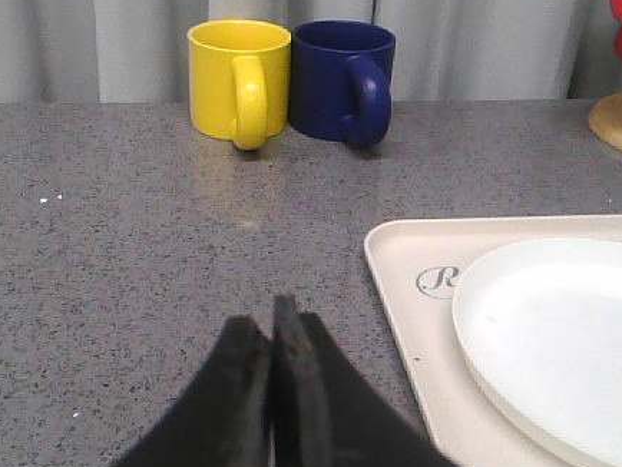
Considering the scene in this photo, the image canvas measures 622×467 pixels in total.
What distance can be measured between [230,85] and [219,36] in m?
0.077

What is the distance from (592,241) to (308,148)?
0.777ft

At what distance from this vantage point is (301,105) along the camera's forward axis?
60.2 cm

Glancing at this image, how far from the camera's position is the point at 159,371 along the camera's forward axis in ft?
1.183

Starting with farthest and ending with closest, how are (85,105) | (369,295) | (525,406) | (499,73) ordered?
1. (499,73)
2. (85,105)
3. (369,295)
4. (525,406)

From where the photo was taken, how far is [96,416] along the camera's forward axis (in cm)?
33.4

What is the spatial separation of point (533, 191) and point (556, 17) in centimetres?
21.3

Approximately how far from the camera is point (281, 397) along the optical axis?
0.110 metres

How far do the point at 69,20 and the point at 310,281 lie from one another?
0.378 m

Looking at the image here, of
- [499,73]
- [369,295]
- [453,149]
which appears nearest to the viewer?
[369,295]

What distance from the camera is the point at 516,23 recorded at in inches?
26.18

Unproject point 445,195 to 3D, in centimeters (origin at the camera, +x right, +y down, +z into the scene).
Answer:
(10.0, -2.9, 53.4)

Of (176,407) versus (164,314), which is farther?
(164,314)

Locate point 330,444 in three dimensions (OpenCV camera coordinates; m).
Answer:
(0.002, 0.023, 0.078)

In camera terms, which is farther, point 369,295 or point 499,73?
point 499,73

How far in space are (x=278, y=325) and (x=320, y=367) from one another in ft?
0.076

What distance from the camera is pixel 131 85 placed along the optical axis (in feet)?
2.130

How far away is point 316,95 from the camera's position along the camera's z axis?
58.6cm

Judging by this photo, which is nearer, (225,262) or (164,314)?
(164,314)

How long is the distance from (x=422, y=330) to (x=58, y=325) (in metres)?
0.202

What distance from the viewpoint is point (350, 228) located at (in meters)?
0.487

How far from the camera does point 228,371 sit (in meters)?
0.098

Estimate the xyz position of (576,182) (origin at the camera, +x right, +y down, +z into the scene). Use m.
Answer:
(0.206, -0.040, 0.562)
